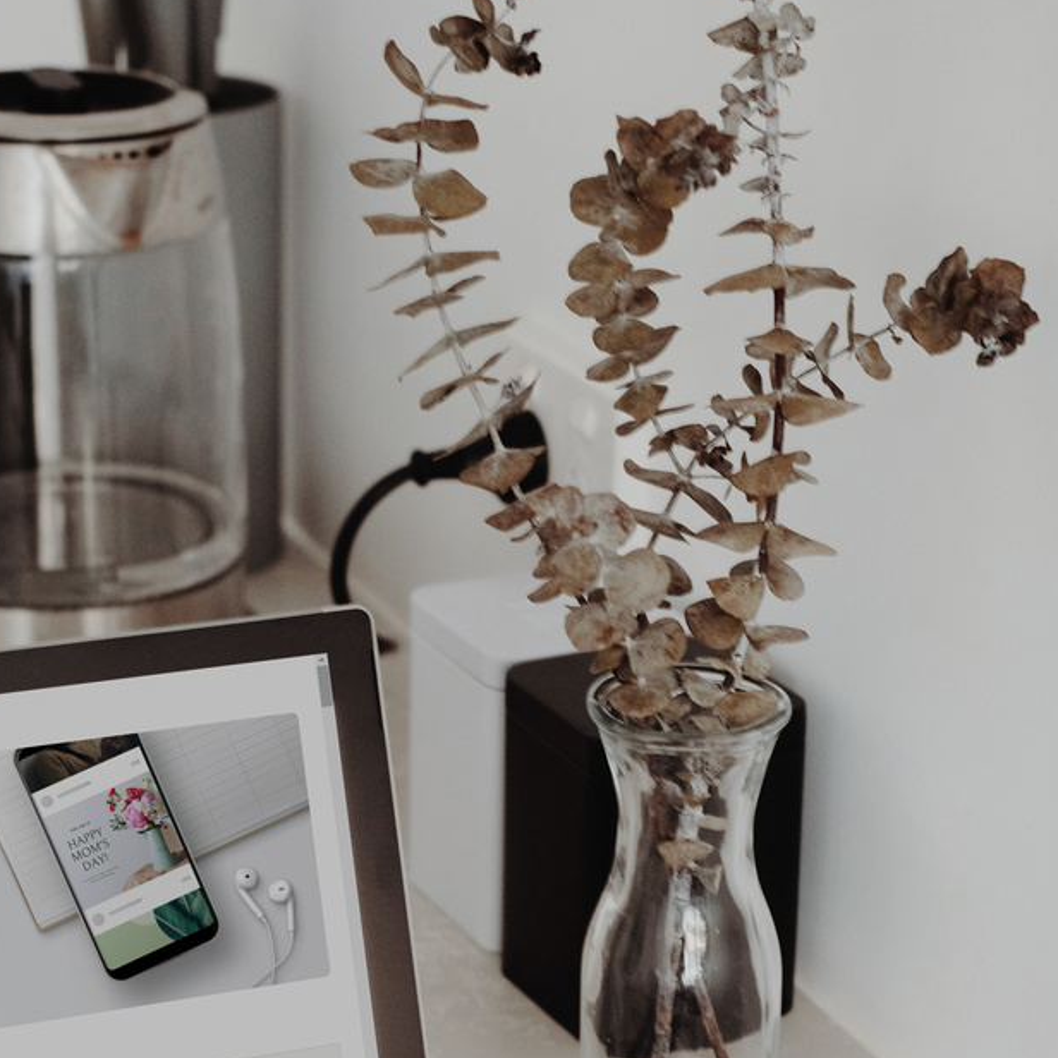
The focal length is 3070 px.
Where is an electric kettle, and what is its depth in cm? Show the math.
Position in the image: (57, 361)
Opposite edges: (57, 71), (57, 636)
Size in pixels = 636 − 71 = 565 px
Real size ≈ 23.1 cm
Depth = focal length × real size ÷ size in pixels = 3070 × 23.1 ÷ 565 = 125.5 cm
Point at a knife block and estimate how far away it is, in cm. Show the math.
Position in the image: (258, 291)
Opposite edges: (249, 85), (267, 564)
Size in pixels = √((267 − 249)² + (564 − 85)²) = 479 px
Real size ≈ 21.6 cm
Depth = focal length × real size ÷ size in pixels = 3070 × 21.6 ÷ 479 = 138.4 cm
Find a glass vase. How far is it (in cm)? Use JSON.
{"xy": [681, 988], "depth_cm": 95.0}
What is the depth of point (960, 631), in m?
0.995
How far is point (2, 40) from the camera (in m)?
1.482
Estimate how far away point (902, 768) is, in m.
1.028
